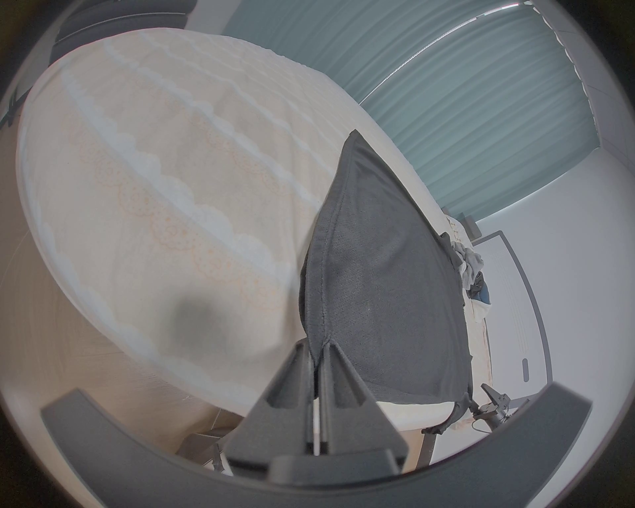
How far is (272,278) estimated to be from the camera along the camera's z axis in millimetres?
101

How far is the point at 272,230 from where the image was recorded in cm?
11.3

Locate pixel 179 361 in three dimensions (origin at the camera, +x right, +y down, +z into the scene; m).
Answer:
(-0.059, 0.046, 0.054)

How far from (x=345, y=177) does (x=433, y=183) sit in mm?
1759

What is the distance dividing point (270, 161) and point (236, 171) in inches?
1.47

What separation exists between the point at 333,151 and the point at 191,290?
0.816ft

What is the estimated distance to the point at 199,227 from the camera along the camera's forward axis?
0.267 feet

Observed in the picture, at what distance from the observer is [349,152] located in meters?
0.25

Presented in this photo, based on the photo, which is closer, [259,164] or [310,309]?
[310,309]

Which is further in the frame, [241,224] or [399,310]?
[399,310]

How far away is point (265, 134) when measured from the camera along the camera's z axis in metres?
0.15

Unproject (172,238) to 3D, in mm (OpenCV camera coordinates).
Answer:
(-72, -8, 70)

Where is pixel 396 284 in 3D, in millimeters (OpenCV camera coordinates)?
(92, 35, 186)

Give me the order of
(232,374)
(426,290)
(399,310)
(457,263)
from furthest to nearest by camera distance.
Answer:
(457,263) → (426,290) → (399,310) → (232,374)

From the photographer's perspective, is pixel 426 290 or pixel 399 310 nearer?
pixel 399 310

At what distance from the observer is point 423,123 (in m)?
1.08

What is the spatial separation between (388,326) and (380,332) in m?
0.01

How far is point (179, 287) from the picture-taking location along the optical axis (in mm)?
66

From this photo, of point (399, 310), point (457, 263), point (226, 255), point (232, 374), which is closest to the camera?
point (232, 374)

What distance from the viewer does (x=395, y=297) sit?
176mm

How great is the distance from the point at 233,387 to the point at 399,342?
0.508 ft

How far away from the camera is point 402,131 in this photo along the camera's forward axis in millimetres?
1188

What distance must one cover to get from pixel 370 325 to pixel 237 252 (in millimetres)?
118
